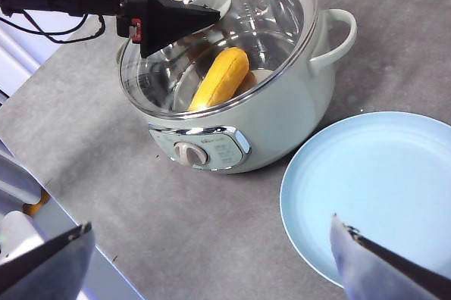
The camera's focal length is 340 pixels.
After a quarter turn clockwise of the image, which of the lid seen at (x=269, y=23) or the steamer seen at (x=285, y=114) lies closer to the left edge? the steamer
If the gripper moved left, as seen from its wrist camera, would that carry it toward the steamer seen at (x=285, y=114)? no
Scanning upward from the bottom edge of the image, which of the yellow corn seen at (x=218, y=77) or the lid seen at (x=269, y=23) do you hit first? the yellow corn
